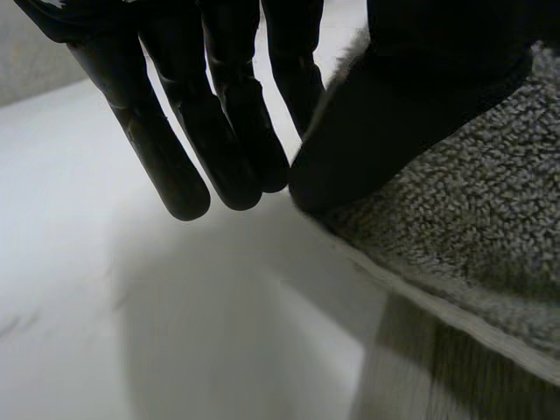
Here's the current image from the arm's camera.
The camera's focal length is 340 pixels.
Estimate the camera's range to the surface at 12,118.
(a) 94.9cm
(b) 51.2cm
(b)
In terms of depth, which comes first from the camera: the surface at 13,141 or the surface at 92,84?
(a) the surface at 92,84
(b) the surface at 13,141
(b)
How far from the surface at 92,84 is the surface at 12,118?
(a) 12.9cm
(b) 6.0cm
(a)
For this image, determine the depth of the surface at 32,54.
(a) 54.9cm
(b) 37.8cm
(a)
